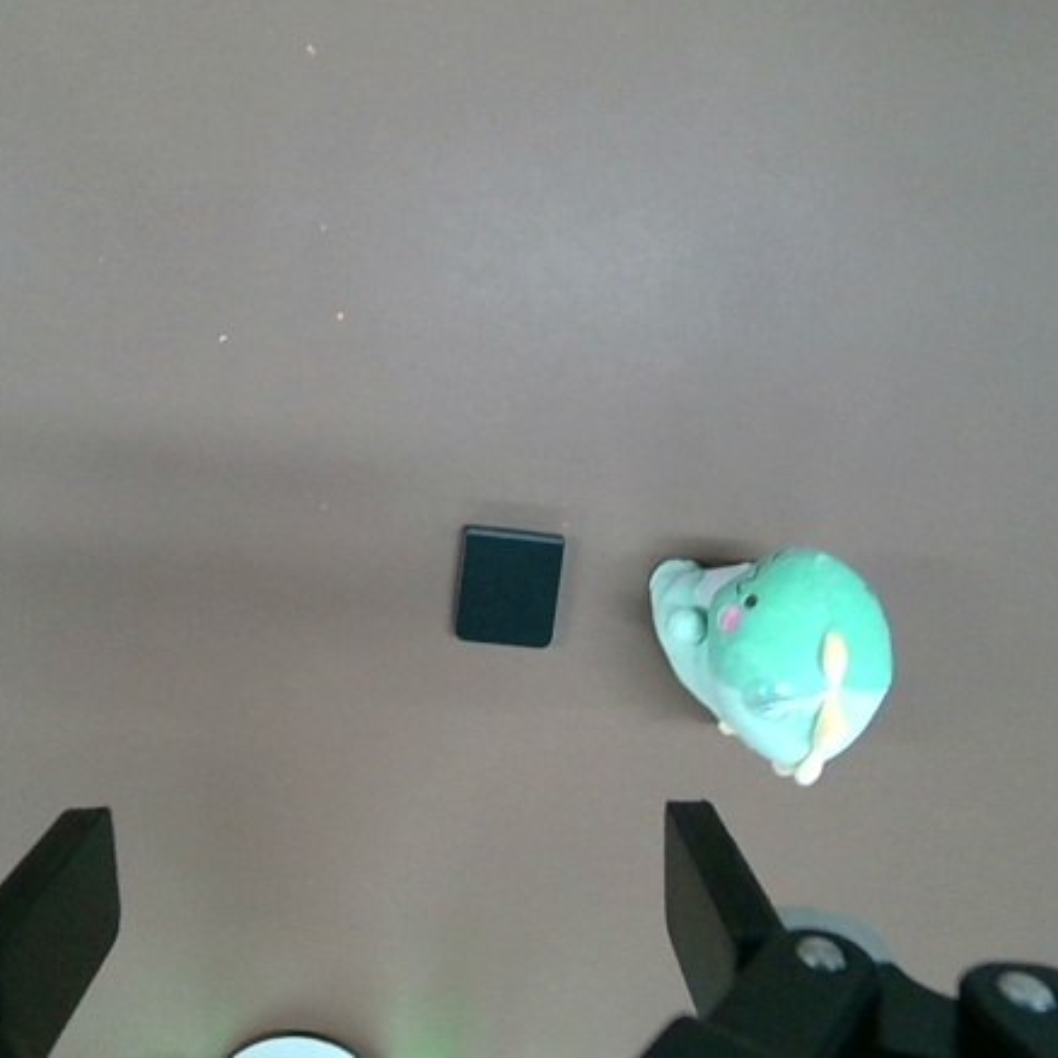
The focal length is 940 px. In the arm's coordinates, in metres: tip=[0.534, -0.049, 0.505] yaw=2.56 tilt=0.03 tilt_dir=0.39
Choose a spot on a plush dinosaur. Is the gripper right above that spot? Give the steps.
Plush dinosaur: pixel (776, 641)
Spot straight below the gripper: (443, 464)
Offset right in the image ≈ 0.185 m
Offset up in the image ≈ -0.079 m
Image right, in the arm's axes = (cos(yaw), sin(yaw)) = (cos(2.56), sin(2.56)) = (-0.836, 0.549)
Image up, in the arm's axes = (-sin(yaw), cos(yaw)) = (-0.549, -0.836)
Move = offset right × image right + offset up × image up = 0.185 × (-0.836, 0.549) + (-0.079) × (-0.549, -0.836) = (-0.111, 0.168) m
Target = tip + move = (0.534, -0.049) + (-0.111, 0.168) = (0.423, 0.119) m
Length of the move = √((-0.111)² + 0.168²) = 0.201 m
Lined up (within 0.02 m)? 0.201 ≥ 0.02, so no
